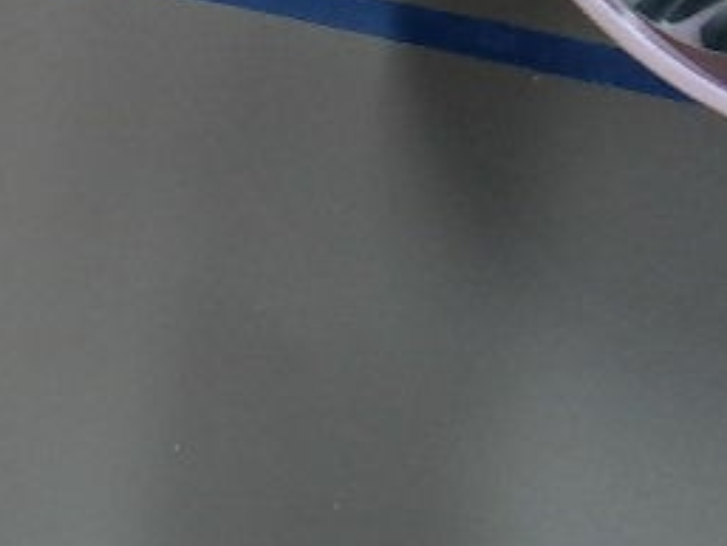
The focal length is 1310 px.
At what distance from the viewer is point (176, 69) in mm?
352

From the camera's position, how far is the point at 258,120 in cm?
35.0

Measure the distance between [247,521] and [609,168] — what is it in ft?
0.442

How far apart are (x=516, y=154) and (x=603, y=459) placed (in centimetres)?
8.2

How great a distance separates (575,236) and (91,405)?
0.139 m

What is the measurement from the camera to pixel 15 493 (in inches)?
14.31

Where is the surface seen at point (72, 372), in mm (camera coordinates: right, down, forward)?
(-81, 28, 360)

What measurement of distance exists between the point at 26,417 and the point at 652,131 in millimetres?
185

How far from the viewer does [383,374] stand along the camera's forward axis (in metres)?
0.349

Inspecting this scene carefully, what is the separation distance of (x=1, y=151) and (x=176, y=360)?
0.077 metres

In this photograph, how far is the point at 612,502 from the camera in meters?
0.343

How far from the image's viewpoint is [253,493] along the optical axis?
1.165ft

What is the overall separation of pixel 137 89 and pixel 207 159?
0.028 meters

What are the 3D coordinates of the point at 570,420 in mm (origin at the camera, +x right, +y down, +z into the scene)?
(53, 38, 344)

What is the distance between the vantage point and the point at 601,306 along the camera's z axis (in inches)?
13.44

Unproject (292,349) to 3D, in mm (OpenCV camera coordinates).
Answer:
(-19, 21, 352)

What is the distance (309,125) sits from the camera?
13.70 inches

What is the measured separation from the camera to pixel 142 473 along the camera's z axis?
0.359 metres
